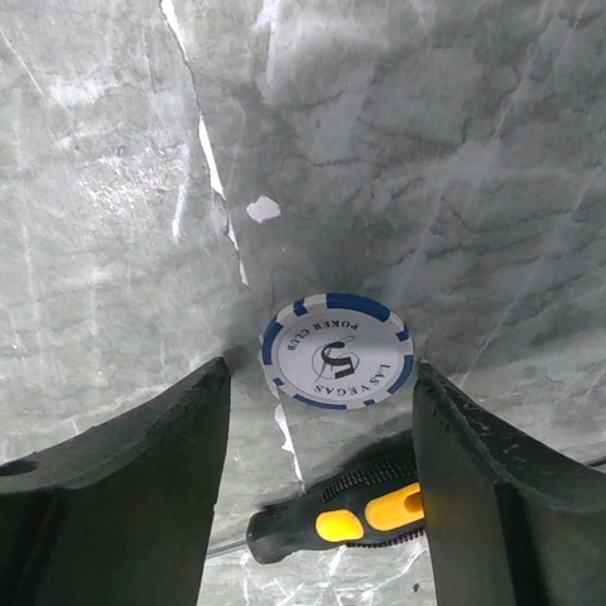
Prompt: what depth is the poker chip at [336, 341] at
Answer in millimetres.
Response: Along the camera's viewing axis, the poker chip at [336, 341] is 139 millimetres out.

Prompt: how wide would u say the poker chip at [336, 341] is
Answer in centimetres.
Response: Side to side, the width of the poker chip at [336, 341] is about 4.0 centimetres.

